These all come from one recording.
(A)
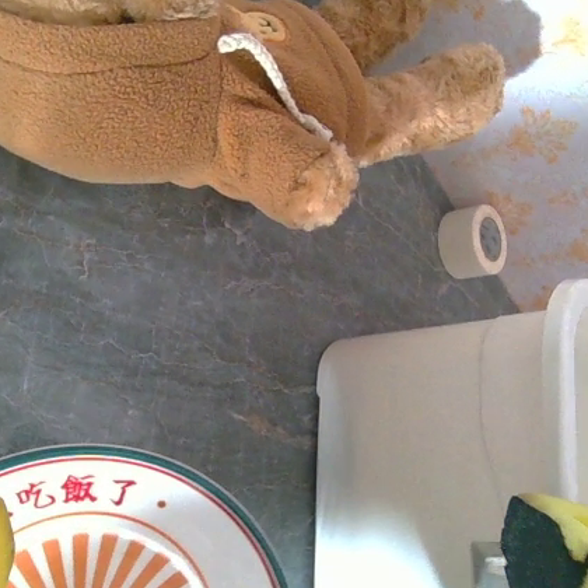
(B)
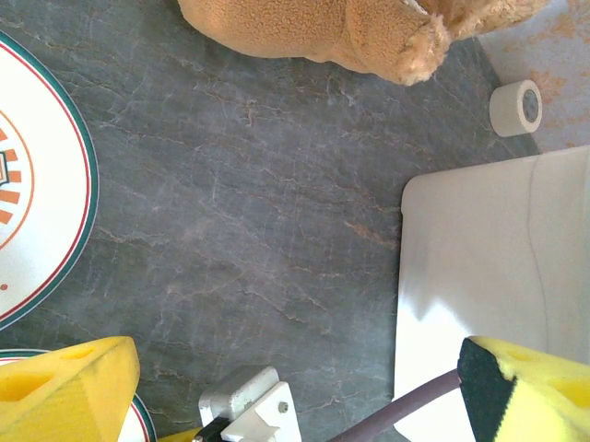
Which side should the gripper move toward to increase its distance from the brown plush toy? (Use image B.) Left
